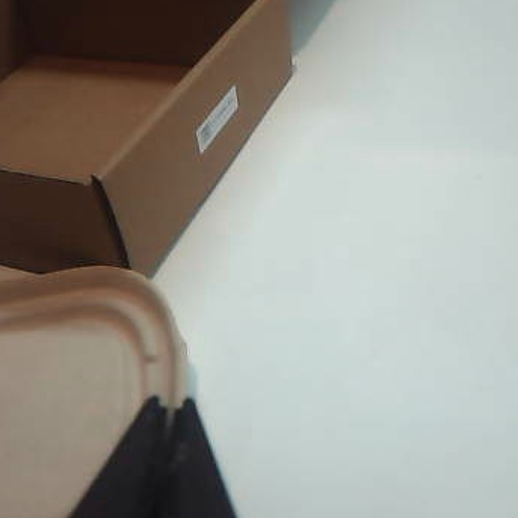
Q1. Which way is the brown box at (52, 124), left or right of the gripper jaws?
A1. left

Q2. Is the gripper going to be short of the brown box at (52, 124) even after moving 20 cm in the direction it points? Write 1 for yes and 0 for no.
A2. 1

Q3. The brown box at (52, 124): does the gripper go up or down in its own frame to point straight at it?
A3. down

